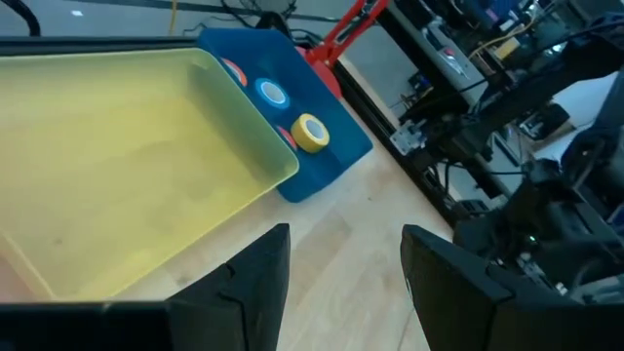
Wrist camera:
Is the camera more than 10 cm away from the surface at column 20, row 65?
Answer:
Yes.
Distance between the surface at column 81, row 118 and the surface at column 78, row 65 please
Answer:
5.5 cm.
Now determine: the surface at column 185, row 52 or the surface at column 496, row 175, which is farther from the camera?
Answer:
The surface at column 496, row 175.
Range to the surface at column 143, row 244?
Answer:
27.8 cm.
